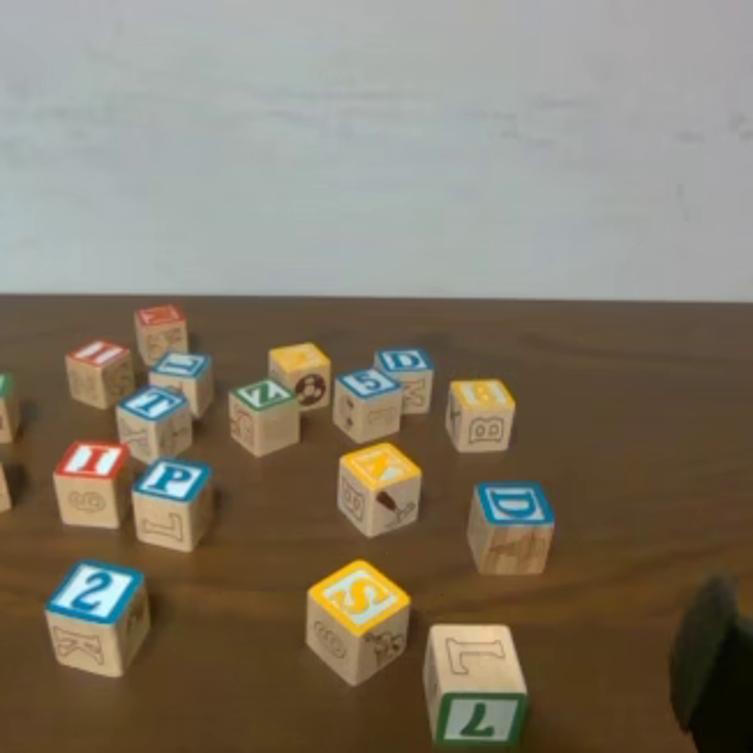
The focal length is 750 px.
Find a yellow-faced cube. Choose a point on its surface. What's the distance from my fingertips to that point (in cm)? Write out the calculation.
Where the fingertips would meet: at (287, 687), depth ~ 9.5 cm
Yellow-faced cube: at (354, 601), depth ~ 28.2 cm
Forward = object depth - fingertip depth = 28.2 - 9.5 = 18.7 cm
Right of the fingertips ~ 2.5 cm
Down from the fingertips ~ 3.6 cm
Total distance = sqrt(forward**2 + right**2 + down**2) = sqrt(18.7**2 + 2.5**2 + 3.6**2) = 19.2 cm
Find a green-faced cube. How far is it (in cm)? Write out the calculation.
Pixel: (472, 668)
Edge pixels: (475, 627), (475, 744)
Size in pixels = 744 - 627 = 117 px
True size ~ 4.0 cm
Depth = focal length * true size / size in pixels = 750 * 4.0 / 117 = 25.6 cm
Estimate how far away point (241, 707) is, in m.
0.28
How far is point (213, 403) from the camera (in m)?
0.47
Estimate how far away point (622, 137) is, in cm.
54.3
